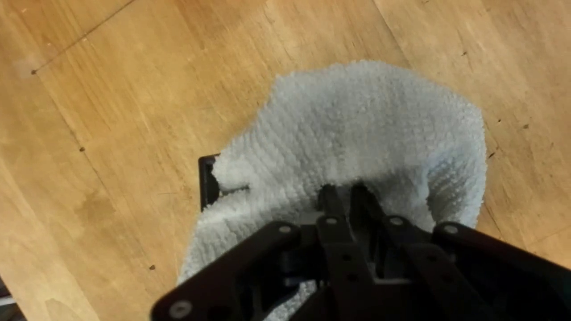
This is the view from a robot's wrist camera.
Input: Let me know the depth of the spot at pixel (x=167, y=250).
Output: Depth: 32.3 cm.
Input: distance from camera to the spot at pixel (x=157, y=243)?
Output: Close to 32.4 cm.
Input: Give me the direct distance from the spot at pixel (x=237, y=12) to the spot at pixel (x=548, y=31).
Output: Somewhere around 26.8 cm.
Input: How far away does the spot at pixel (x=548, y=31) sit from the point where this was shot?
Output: Maybe 27.5 cm.
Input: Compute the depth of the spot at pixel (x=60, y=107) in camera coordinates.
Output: I'd say 32.0 cm.
